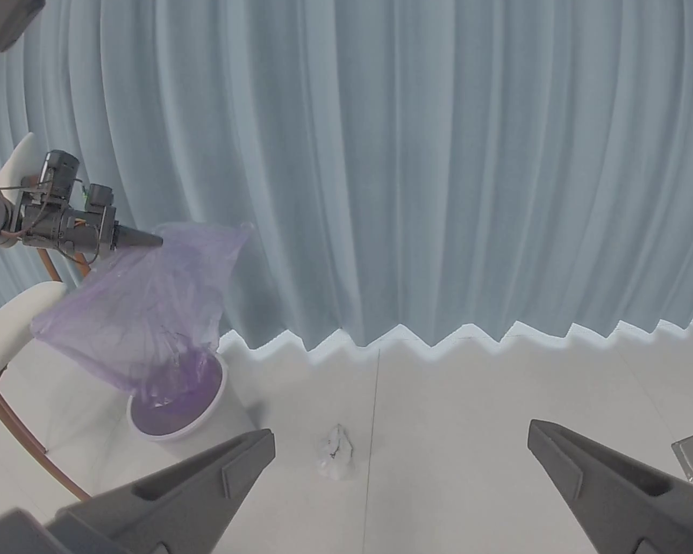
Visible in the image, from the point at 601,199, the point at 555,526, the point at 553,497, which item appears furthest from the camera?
the point at 601,199

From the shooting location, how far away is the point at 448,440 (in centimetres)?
52.1

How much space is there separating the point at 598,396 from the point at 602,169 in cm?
57.2

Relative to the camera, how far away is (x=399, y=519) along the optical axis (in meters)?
0.401

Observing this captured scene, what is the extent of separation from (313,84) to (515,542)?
964mm

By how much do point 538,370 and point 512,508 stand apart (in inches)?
15.20

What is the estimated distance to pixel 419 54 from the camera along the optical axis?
44.7 cm

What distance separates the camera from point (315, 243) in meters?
0.719

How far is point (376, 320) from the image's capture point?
77.6 cm

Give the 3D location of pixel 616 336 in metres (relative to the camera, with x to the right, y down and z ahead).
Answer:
(0.867, 0.183, 0.619)

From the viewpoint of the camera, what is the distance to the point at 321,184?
63.6 centimetres

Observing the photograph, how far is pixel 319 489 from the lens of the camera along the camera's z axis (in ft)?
1.580

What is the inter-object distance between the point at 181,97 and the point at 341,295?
2.077 feet

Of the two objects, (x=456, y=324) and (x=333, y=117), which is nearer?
(x=333, y=117)

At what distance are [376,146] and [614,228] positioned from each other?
619mm

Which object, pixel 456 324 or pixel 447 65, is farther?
pixel 456 324

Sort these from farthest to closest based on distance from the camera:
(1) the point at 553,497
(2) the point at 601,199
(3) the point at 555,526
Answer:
1. (2) the point at 601,199
2. (1) the point at 553,497
3. (3) the point at 555,526

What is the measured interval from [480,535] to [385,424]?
12.52 inches

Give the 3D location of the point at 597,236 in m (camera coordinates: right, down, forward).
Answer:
(0.596, -0.113, 0.497)

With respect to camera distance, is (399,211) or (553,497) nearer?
(553,497)

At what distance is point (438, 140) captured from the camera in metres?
0.491

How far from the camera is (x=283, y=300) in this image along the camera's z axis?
0.823 meters

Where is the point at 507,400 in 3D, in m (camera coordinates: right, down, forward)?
(0.389, 0.306, 0.565)
